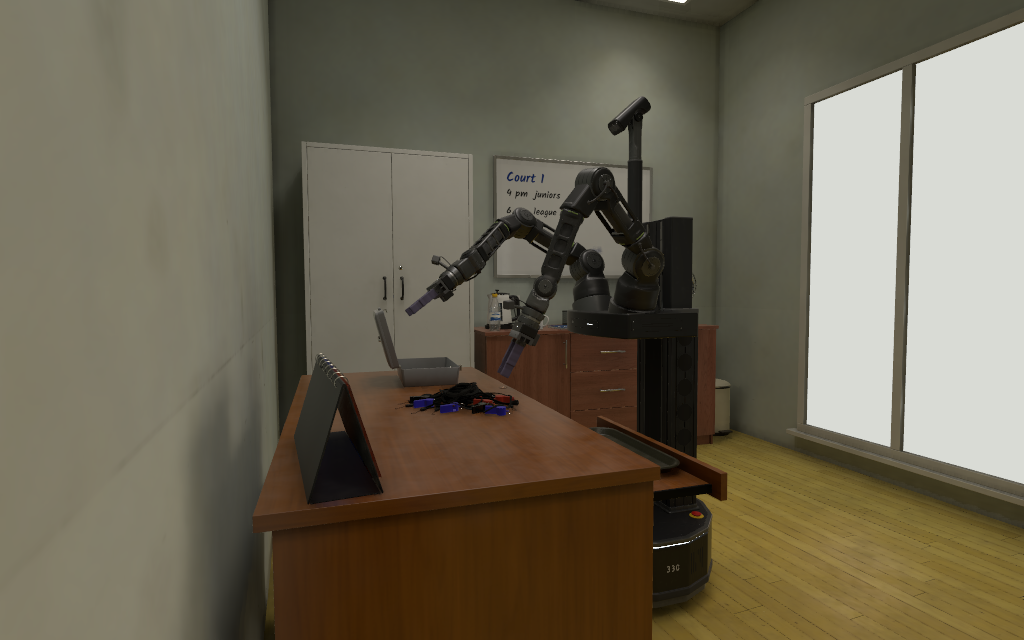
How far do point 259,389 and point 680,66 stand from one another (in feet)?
12.065

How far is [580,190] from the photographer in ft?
5.016

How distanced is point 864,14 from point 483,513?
3.542 meters

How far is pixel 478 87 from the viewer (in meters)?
3.503

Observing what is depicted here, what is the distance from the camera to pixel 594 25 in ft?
12.266

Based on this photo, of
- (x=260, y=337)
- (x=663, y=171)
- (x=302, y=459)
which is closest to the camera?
(x=302, y=459)

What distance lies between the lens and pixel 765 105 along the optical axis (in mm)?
3657

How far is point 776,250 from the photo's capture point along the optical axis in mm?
3593

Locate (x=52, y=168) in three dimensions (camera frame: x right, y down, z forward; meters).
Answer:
(-0.239, -0.079, 0.282)

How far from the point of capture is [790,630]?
1.645 meters

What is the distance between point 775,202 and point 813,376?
3.805ft

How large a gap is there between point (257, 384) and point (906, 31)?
3420mm

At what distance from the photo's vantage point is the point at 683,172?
402.1 cm

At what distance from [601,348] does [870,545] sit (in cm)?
162.3

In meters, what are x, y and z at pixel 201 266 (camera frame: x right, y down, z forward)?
(-0.410, -0.071, 0.717)

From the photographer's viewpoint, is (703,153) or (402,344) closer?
(402,344)

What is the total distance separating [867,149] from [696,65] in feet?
5.028

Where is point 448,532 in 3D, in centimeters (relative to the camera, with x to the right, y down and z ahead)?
(-8.7, 29.2, 74.7)

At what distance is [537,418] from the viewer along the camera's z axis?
3.783ft

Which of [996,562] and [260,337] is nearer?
[260,337]

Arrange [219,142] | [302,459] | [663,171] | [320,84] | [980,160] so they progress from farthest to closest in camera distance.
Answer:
[663,171]
[320,84]
[980,160]
[219,142]
[302,459]

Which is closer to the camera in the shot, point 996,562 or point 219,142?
point 219,142

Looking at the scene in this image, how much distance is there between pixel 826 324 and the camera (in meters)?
3.223
